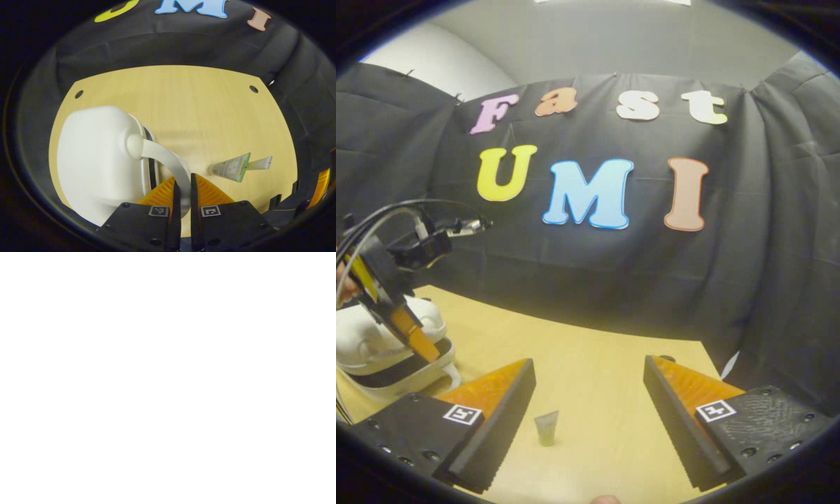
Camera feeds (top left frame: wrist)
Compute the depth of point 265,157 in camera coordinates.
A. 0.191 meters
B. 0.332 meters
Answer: B. 0.332 meters
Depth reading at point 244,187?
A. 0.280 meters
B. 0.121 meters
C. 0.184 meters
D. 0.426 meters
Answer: A. 0.280 meters
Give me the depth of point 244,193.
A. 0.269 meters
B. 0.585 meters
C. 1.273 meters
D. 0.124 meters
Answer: A. 0.269 meters
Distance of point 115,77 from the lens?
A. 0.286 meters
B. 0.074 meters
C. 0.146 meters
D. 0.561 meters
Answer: D. 0.561 meters
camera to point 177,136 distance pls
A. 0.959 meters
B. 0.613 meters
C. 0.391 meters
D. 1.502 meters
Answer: C. 0.391 meters
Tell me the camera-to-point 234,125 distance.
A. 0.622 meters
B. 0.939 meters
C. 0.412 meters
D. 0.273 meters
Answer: C. 0.412 meters
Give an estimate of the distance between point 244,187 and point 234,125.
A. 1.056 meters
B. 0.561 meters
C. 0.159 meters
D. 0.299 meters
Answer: D. 0.299 meters
